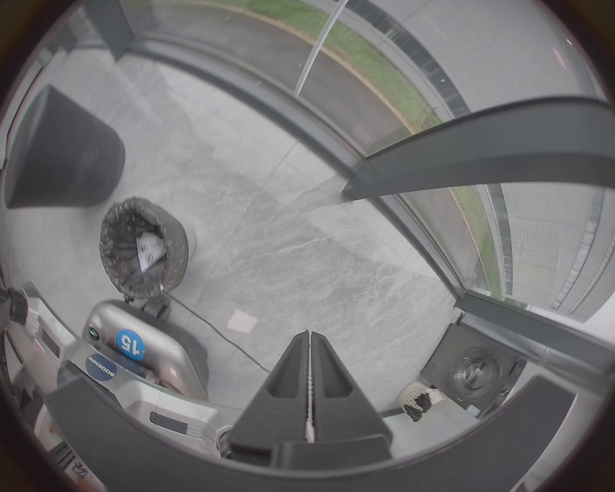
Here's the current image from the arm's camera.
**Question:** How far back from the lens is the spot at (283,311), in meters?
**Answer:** Looks like 0.656 meters.

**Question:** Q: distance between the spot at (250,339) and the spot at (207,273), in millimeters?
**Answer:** Close to 326 millimeters.

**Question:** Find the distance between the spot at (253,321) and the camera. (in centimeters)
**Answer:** The depth is 62.1 centimeters.

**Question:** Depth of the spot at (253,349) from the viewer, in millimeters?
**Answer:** Estimated at 632 millimeters.

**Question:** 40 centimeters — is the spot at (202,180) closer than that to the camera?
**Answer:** no

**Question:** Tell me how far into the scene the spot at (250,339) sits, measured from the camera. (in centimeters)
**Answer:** Maybe 62.4 centimeters.

